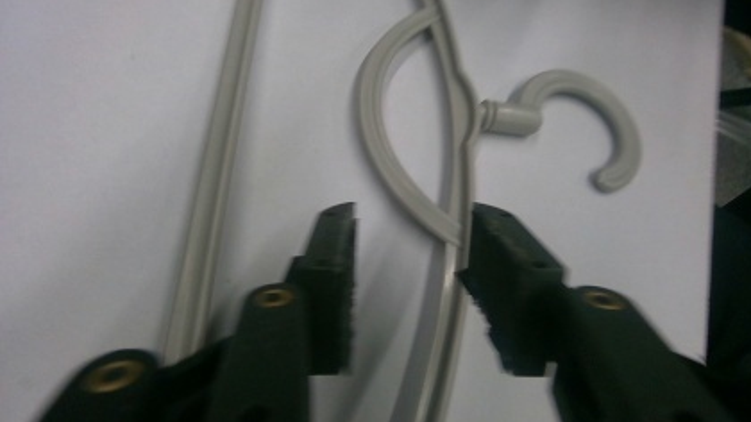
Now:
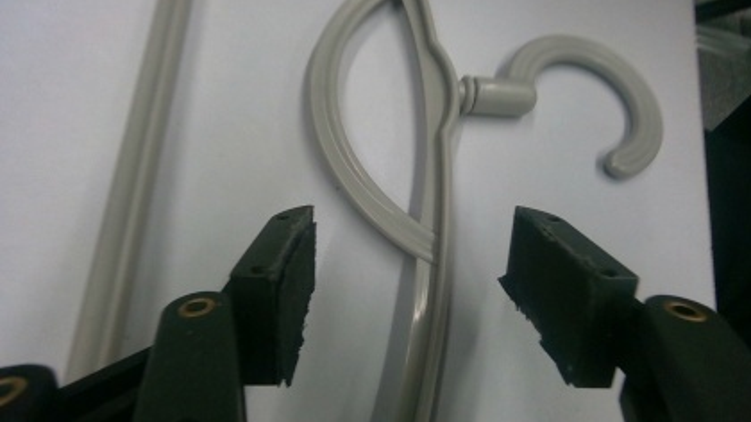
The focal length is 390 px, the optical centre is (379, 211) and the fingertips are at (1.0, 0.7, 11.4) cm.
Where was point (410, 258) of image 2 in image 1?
[439, 243]
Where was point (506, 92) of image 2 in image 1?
[518, 115]
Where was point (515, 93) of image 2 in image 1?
[525, 117]
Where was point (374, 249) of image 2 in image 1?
[410, 235]
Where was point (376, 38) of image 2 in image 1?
[415, 62]
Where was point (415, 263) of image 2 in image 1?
[444, 247]
